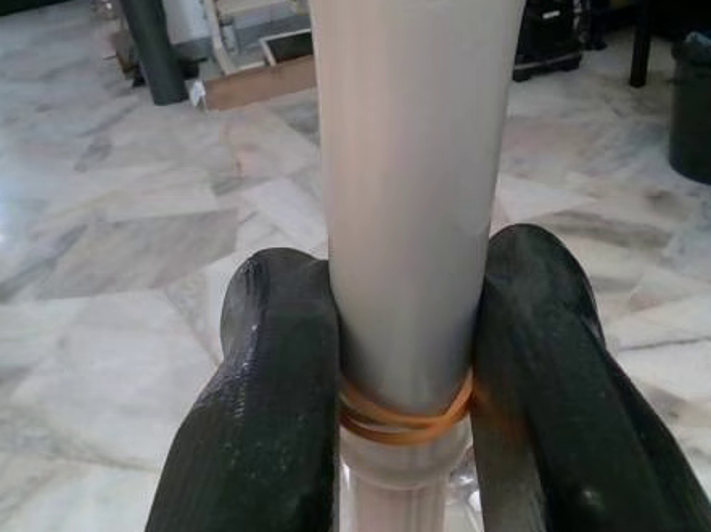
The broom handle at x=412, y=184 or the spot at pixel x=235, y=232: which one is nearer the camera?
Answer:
broom handle at x=412, y=184
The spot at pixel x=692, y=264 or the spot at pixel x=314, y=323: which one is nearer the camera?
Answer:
spot at pixel x=314, y=323
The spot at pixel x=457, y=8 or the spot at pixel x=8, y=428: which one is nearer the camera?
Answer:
spot at pixel x=457, y=8
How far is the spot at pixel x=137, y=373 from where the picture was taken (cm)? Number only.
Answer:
116.0
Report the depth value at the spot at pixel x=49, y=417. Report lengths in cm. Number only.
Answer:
110.2
